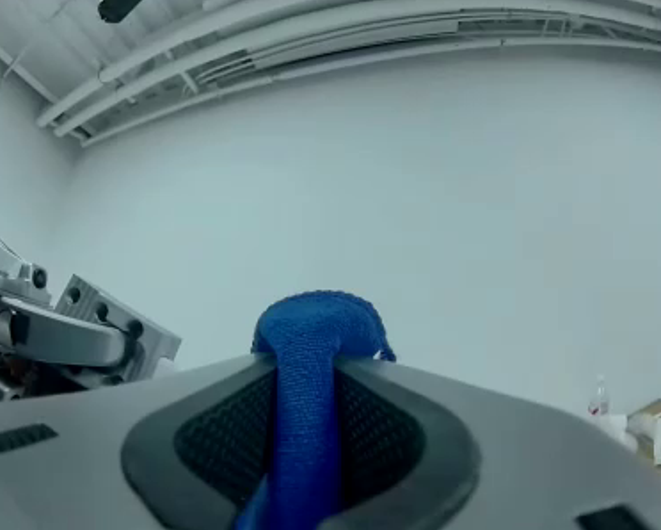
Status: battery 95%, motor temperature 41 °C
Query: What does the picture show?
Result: A gripper holds a piece of blue fabric in front of a plain pale wall, with metal machinery on the left, pipes along the ceiling and a clear bottle at the lower right.
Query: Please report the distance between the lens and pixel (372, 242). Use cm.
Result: approximately 104.6 centimetres
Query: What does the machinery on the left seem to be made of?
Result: It seems to be made of metal.
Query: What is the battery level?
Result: The battery level is 95%.
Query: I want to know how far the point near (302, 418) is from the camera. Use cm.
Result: approximately 9.7 centimetres
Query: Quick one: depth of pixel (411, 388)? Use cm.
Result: approximately 8.3 centimetres
